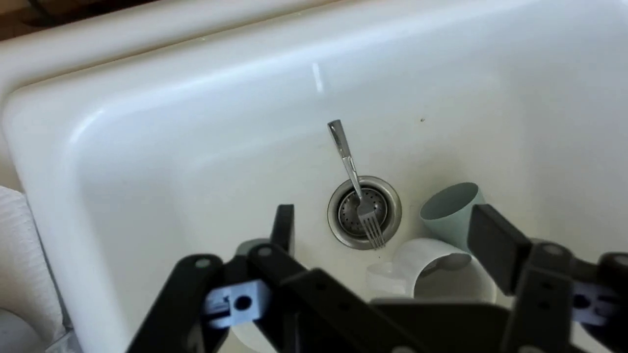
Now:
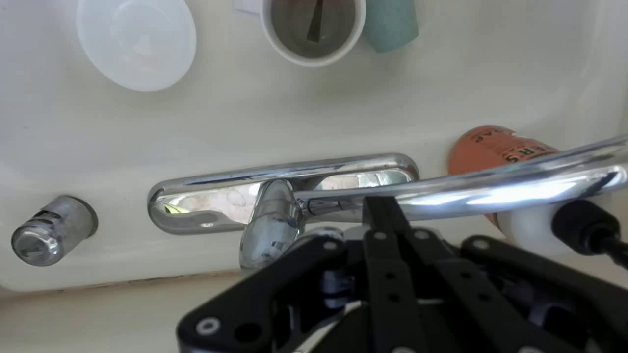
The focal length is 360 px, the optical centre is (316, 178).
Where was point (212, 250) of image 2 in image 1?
out of view
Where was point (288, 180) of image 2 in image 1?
out of view
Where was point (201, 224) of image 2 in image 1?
out of view
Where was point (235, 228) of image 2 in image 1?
out of view
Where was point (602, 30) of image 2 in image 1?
out of view
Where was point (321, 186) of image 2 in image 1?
out of view
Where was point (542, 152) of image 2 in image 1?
out of view
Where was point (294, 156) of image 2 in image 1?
out of view
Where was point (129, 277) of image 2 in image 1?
out of view
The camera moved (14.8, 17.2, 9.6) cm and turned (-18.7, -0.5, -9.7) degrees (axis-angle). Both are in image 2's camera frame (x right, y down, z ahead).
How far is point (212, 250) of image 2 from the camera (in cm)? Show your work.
In image 1: out of view, so can't triangulate
Estimated depth ≈ 36.1 cm
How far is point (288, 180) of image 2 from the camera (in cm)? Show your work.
In image 1: out of view, so can't triangulate
Estimated depth ≈ 32.7 cm
